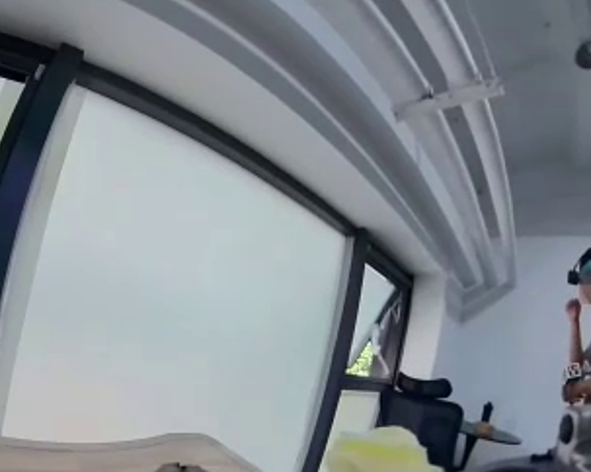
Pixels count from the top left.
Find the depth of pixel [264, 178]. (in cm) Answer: 139.7 cm.
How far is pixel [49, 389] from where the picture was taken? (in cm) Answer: Looks like 57.9 cm.
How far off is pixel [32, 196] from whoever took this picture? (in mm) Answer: I'd say 657 mm.
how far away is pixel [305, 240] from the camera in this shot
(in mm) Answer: Roughly 1592 mm.
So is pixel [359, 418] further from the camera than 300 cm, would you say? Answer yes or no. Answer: No
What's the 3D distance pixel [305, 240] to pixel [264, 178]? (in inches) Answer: I'd say 15.4 in.
